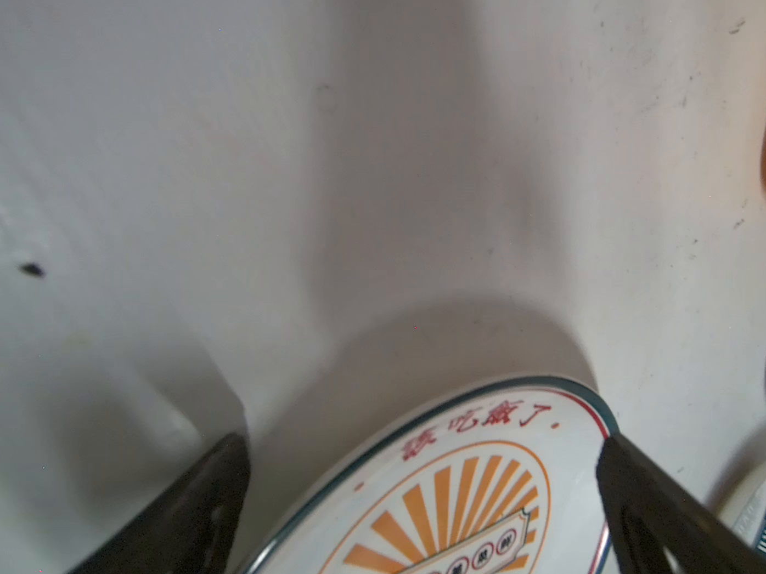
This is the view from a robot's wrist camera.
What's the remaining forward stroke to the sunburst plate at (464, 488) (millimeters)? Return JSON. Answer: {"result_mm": 15}
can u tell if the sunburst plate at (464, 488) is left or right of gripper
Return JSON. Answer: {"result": "right"}
